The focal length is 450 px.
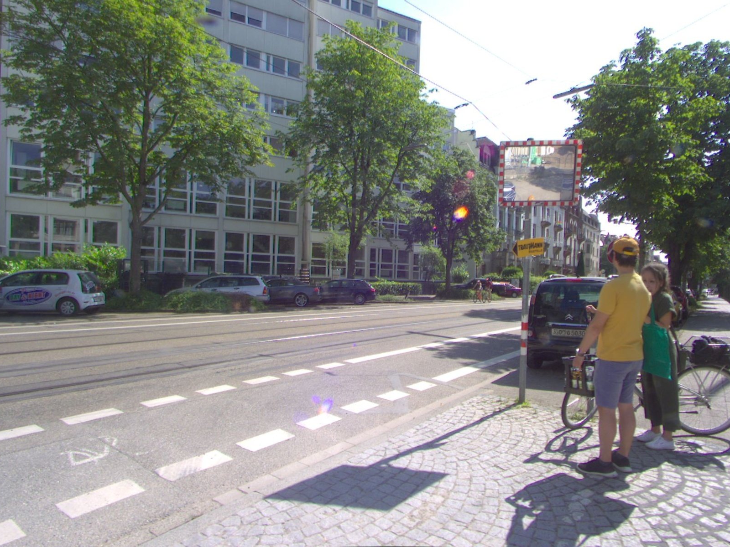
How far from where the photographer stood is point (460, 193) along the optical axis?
3506cm

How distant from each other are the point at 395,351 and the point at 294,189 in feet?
72.6

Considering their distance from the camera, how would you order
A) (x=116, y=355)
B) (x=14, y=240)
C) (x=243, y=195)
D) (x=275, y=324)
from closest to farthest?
(x=116, y=355) < (x=275, y=324) < (x=14, y=240) < (x=243, y=195)

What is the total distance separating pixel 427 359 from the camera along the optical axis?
8.43 meters

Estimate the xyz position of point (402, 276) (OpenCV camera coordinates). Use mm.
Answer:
(3858, 257, 44932)

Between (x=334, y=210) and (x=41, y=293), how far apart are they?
673 inches

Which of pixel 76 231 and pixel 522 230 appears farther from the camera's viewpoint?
pixel 522 230

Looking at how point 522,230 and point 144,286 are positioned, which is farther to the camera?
point 522,230

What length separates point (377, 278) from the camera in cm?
3999

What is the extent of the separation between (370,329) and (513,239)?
55.7 m

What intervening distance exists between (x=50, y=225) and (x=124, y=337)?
776 inches

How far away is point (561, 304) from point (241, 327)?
8.65 m

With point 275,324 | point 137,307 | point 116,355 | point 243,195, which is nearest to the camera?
point 116,355

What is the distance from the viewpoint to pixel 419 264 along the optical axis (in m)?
46.2

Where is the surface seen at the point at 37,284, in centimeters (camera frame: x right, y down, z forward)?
(-1017, 34, 1457)

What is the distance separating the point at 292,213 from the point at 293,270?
4.09m

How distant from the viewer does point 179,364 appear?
291 inches

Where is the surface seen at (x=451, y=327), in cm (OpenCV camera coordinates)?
(288, 170, 1464)

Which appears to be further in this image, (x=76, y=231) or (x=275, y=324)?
(x=76, y=231)

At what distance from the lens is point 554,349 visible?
23.3 feet

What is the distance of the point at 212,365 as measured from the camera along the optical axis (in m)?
7.41

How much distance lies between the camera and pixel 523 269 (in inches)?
2472

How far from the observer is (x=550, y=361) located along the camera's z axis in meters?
7.58
